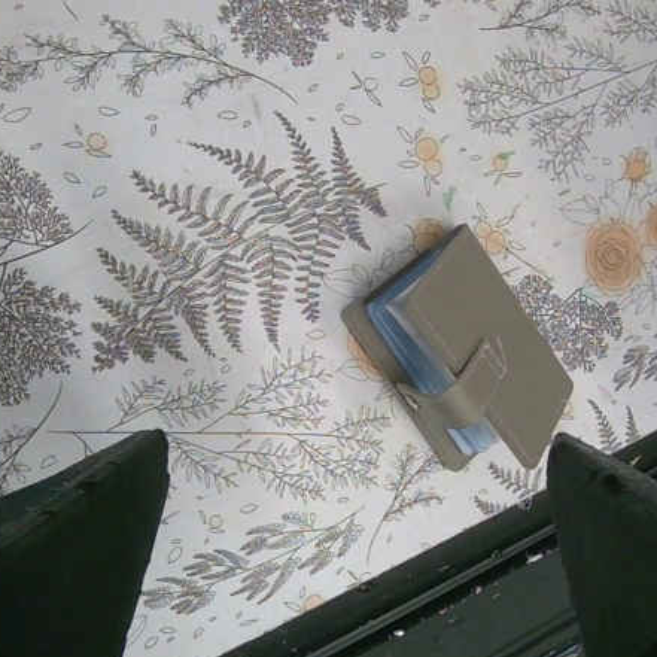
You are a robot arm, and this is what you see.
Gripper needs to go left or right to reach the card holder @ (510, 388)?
right
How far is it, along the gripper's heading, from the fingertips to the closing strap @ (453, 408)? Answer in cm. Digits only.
8.5
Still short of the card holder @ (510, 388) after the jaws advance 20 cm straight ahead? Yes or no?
No
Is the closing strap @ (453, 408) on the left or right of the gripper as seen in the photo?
right
